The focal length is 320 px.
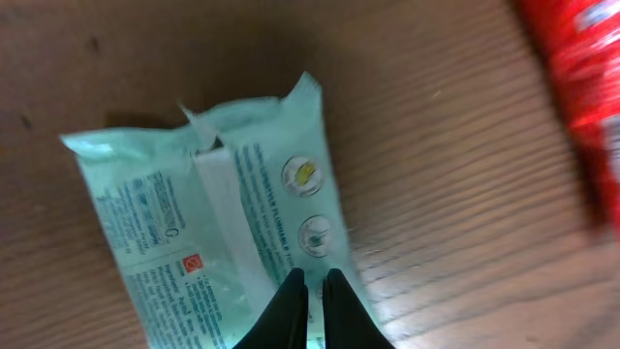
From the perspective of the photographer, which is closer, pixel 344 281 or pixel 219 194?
pixel 344 281

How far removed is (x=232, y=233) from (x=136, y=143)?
0.05 meters

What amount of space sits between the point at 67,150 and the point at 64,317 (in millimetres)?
63

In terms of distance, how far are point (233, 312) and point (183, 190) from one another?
48mm

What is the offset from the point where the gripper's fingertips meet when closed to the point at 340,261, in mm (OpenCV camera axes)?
(12, -1, 25)

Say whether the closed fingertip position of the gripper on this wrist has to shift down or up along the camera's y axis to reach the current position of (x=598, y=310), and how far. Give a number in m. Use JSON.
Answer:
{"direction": "down", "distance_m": 0.024}

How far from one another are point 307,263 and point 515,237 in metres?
0.09

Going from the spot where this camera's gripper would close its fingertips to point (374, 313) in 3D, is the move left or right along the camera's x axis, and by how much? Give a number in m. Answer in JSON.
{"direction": "right", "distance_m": 0.026}

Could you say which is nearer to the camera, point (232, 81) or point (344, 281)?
point (344, 281)

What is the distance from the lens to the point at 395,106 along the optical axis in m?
0.12

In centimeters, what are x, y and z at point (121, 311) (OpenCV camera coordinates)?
(-7.3, 5.2, 12.0)

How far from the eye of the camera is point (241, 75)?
11.9 cm

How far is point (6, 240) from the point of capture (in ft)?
0.38

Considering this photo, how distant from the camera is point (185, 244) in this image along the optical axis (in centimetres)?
11.2

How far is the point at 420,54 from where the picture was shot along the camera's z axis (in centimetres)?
12.3

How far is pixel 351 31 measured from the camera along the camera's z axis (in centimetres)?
12.1

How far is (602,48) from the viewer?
0.10m

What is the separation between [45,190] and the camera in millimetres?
116

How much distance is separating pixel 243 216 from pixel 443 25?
4.18 inches

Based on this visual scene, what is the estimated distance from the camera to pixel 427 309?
0.418 ft

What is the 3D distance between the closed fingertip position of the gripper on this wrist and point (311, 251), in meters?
0.02

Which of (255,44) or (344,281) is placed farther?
(255,44)

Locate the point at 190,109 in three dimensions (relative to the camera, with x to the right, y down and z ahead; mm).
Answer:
(-46, -25, 118)

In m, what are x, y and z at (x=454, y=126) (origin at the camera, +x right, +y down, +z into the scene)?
(0.057, -0.019, 0.125)

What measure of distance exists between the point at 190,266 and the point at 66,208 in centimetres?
5.3
